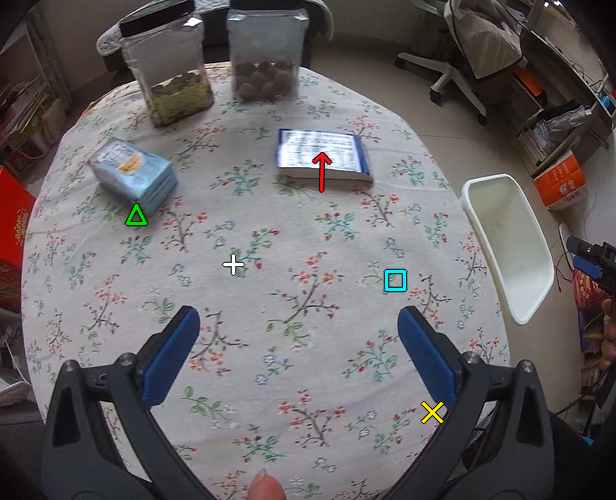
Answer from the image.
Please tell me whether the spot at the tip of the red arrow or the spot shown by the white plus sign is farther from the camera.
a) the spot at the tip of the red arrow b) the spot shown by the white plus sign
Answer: a
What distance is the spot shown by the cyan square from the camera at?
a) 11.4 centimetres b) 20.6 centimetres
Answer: b
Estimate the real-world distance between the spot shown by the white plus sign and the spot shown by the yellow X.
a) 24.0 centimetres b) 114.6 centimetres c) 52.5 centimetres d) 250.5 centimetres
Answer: a
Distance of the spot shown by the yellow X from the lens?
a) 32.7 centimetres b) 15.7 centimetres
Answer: b
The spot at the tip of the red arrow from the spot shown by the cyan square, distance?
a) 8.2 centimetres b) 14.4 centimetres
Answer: b
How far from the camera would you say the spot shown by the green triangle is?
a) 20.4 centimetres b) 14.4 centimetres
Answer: a
